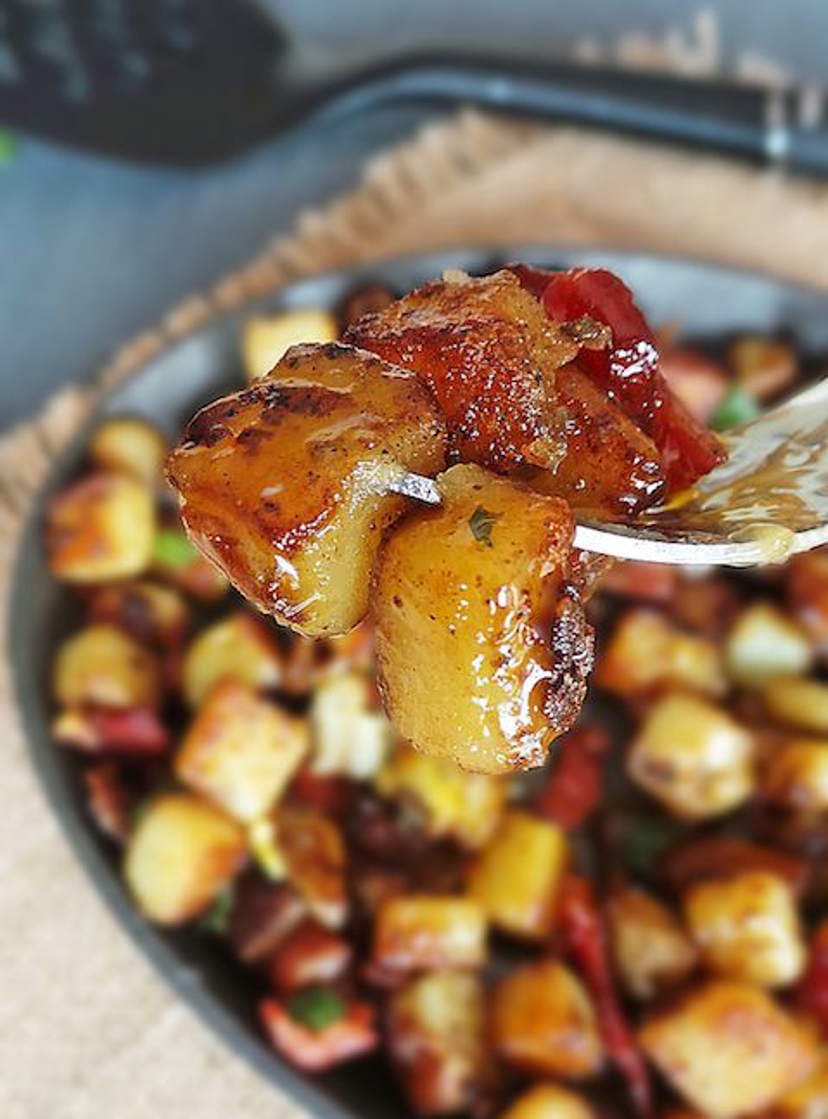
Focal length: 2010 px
> How far off is the crispy potato chunk near (481, 625) from whoever took this picture? Measure in cm.
14
> The crispy potato chunk near (481, 625), length end to end? Measure in cm.
2
